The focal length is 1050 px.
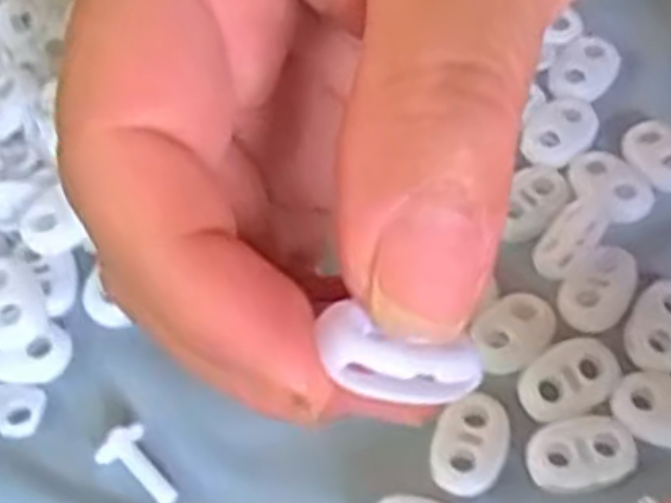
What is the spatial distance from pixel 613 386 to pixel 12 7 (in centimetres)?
17.0

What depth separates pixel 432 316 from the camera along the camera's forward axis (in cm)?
12.5

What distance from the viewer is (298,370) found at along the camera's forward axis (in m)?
0.12

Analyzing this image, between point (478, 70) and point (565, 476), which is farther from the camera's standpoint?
point (565, 476)

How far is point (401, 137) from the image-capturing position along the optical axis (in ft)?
0.41

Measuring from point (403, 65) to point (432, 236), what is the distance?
0.02 meters

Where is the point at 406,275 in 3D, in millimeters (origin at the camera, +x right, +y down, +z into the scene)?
(9, 3, 126)

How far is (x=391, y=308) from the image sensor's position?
124mm

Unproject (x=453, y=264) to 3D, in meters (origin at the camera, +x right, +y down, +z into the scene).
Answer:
(0.014, 0.002, 0.127)

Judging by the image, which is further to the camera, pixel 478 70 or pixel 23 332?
pixel 23 332

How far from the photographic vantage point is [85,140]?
12.6 centimetres

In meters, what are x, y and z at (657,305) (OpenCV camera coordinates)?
(0.071, 0.012, 0.231)

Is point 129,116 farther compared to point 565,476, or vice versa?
point 565,476

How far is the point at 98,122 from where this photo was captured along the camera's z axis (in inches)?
4.93

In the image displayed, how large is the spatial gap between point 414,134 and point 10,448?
5.30 inches

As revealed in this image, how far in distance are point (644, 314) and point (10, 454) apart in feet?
0.45

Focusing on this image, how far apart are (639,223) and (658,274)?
1.4 cm

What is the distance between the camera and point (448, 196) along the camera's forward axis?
127 mm

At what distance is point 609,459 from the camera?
21.3cm

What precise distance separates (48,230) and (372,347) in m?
0.13

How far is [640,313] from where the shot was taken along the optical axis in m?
0.23
